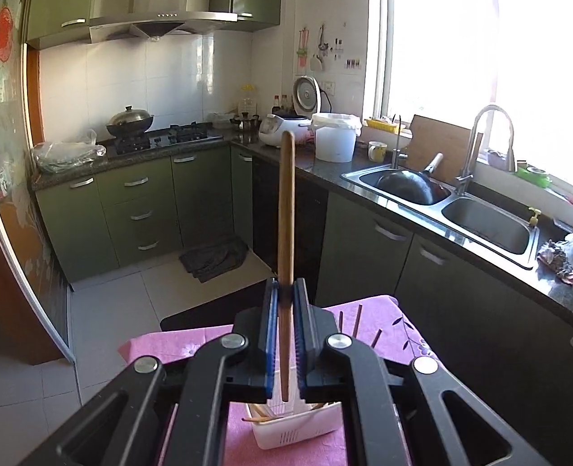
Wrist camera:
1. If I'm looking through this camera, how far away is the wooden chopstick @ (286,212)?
11.1 centimetres
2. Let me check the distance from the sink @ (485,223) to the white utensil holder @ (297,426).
107.4 centimetres
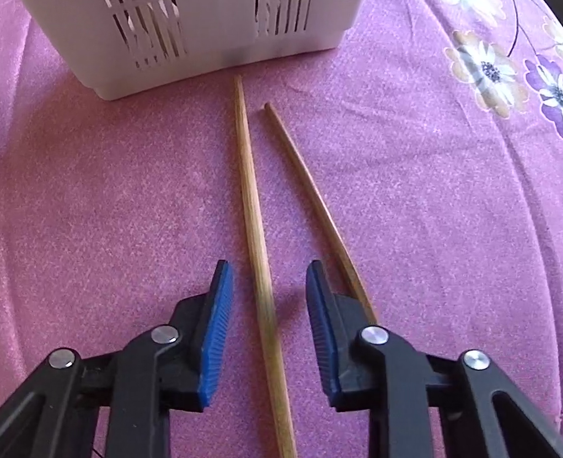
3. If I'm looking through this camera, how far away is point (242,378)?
12.7 centimetres
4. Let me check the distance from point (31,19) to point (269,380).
26.5 centimetres
